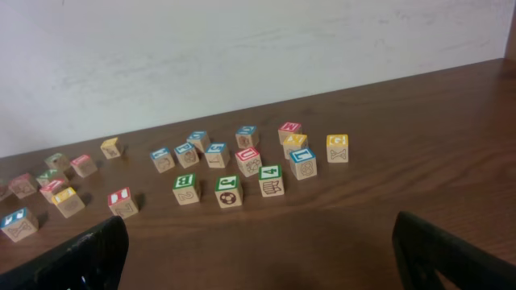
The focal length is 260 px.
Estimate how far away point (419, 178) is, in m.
0.328
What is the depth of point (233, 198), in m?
0.344
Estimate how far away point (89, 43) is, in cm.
54.1
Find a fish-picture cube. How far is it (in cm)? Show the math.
Location: (20, 225)
Opposite edges: (13, 213), (25, 236)
Span in pixels = √((25 − 13)² + (236 − 213)²) = 26 px
Real span ≈ 3.9 cm
Distance from the camera = focal length × real span ÷ span in pixels = 260 × 3.9 ÷ 26 = 39.0 cm
